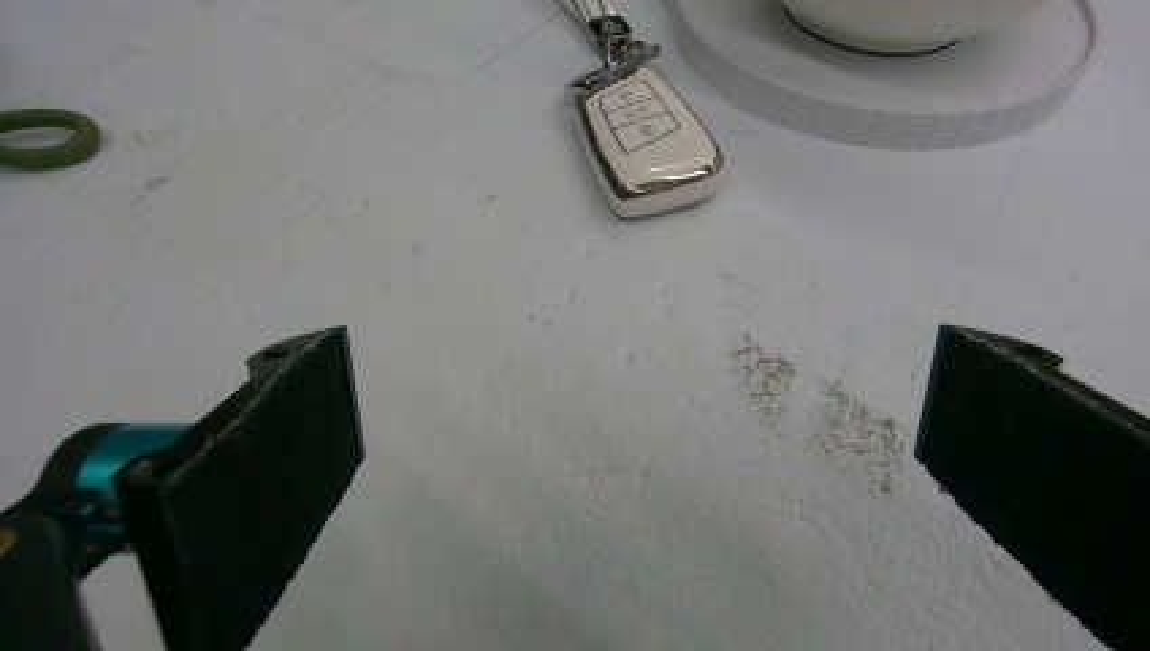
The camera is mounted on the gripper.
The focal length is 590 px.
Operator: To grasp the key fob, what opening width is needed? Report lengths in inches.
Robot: 1.5
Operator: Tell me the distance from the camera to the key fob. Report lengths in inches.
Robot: 7.7
